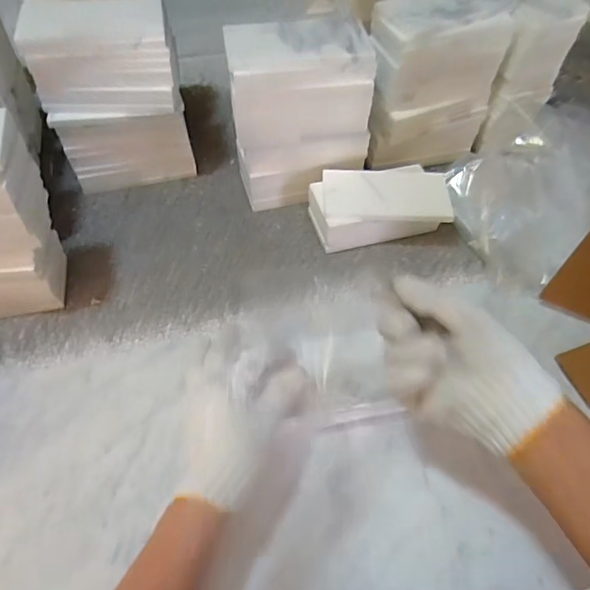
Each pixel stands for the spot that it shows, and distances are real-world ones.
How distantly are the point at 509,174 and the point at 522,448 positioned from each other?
1.311ft

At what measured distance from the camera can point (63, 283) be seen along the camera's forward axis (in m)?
0.579

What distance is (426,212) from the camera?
58.6cm

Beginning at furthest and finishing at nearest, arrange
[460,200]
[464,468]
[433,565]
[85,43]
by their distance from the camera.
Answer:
[460,200]
[85,43]
[464,468]
[433,565]

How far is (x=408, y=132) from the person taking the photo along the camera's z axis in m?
0.645

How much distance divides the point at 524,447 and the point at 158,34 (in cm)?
54.2

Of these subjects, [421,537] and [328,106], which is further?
[328,106]

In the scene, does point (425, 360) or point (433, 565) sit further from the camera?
point (433, 565)

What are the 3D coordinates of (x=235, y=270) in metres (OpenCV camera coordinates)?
(-0.072, -0.030, 0.590)

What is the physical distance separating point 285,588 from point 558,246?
1.468ft

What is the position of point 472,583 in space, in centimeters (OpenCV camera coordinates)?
(14.3, 23.3, 39.6)

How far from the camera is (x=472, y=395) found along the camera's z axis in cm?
33.1

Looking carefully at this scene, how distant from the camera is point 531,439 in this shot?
31.2 centimetres

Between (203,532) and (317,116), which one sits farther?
(317,116)

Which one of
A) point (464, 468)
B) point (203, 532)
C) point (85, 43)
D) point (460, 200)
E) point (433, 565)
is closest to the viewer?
point (203, 532)

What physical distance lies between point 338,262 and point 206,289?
164mm

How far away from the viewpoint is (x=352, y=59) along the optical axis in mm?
512

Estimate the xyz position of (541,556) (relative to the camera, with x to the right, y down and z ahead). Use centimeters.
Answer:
(20.8, 22.1, 41.3)

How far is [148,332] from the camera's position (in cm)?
53.5

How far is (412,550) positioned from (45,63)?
0.604 meters

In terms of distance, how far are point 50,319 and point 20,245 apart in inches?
4.49

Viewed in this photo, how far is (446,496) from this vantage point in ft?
1.428

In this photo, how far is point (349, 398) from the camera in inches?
17.75
